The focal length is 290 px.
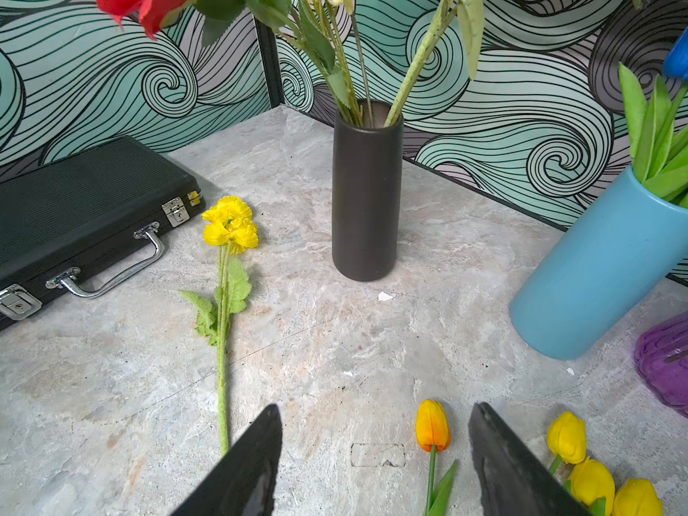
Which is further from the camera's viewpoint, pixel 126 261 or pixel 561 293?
pixel 126 261

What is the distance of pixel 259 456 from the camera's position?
81 mm

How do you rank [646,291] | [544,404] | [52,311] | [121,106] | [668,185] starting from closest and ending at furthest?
[668,185], [646,291], [544,404], [52,311], [121,106]

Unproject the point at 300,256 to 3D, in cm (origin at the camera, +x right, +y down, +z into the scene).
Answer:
(-6.6, -0.2, 46.6)

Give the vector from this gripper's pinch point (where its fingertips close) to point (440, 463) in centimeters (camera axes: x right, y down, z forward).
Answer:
(9.1, 14.7, 19.5)

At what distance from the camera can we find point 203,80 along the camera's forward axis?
2.273 feet

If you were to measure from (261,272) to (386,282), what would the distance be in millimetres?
189

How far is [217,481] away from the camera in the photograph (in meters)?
0.07

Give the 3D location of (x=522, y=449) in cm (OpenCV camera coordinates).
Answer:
(4.7, 4.6, 7.2)

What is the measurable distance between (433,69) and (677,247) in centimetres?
47.7

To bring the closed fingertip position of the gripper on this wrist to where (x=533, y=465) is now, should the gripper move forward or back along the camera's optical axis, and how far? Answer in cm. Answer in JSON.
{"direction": "back", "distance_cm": 3.0}

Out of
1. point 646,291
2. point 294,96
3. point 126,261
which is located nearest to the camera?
point 646,291

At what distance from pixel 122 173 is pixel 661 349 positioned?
77.1 centimetres

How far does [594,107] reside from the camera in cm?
41.4

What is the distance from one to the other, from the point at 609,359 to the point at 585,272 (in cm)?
17.9

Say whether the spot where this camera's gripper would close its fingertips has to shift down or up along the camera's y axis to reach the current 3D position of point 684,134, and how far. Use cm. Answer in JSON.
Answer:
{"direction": "up", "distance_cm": 14.0}

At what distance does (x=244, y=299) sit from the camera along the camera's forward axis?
0.42 metres

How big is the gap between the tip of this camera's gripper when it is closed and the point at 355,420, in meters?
0.25

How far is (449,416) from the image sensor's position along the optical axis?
316 mm

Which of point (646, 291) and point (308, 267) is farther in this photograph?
point (308, 267)

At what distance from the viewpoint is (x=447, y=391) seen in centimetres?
33.4

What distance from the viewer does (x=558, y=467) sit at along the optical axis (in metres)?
0.28

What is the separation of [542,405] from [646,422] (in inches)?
4.74

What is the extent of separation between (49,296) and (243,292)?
9.45 inches

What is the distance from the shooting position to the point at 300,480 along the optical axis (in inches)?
11.22

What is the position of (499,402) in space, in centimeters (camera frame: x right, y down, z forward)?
(18.2, 15.7, 32.4)

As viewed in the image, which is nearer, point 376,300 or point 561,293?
point 561,293
